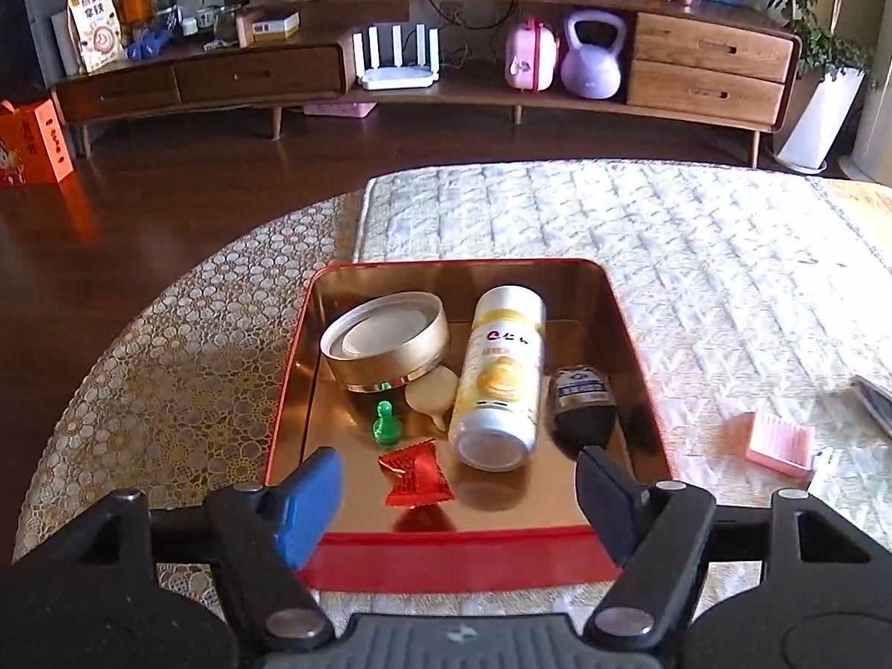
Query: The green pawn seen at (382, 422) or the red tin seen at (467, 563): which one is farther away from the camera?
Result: the green pawn
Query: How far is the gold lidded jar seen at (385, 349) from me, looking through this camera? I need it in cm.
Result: 29.8 centimeters
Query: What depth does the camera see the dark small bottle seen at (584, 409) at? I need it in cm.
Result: 30.3 centimeters
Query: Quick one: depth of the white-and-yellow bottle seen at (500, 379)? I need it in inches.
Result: 11.1 inches
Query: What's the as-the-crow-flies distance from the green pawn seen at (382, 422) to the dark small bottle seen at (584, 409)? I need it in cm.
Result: 11.2 centimeters
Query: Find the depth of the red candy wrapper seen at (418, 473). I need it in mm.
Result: 264 millimeters
